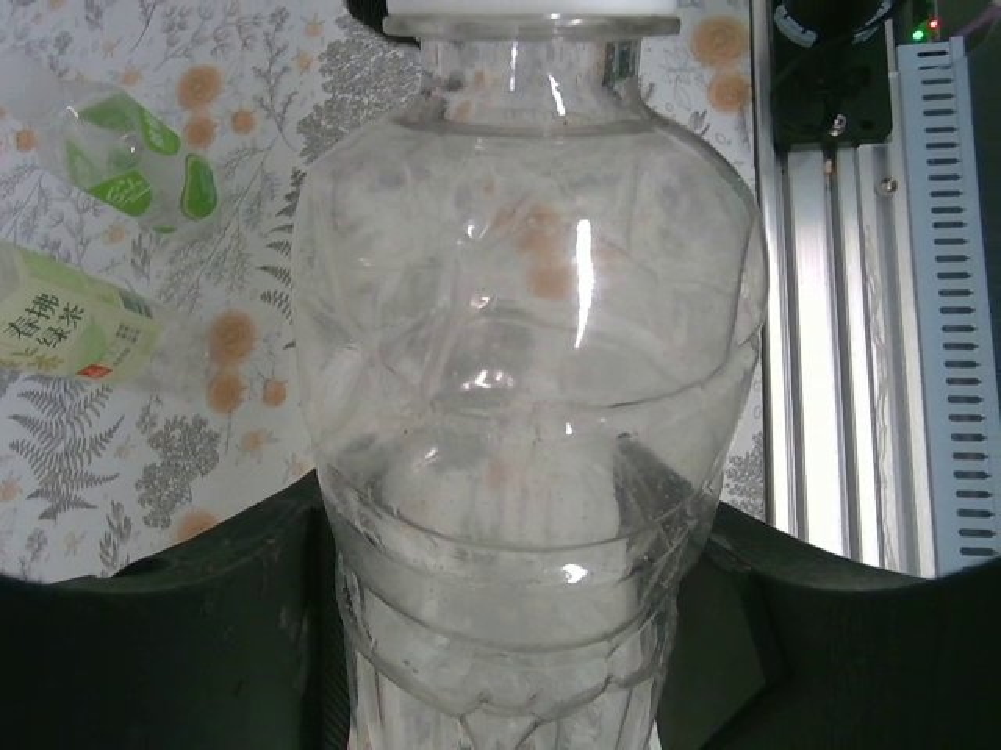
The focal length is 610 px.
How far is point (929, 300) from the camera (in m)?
0.38
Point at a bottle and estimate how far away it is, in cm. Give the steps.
Pixel: (102, 141)
Edge pixels: (81, 188), (132, 98)
Size in pixels = sqrt((132 - 81)^2 + (188 - 98)^2) = 103 px
Actual size: about 6.4 cm
Distance = focal length * actual size / size in pixels = 610 * 6.4 / 103 = 37.9 cm
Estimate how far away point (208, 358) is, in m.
0.45
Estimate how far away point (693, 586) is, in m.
0.09
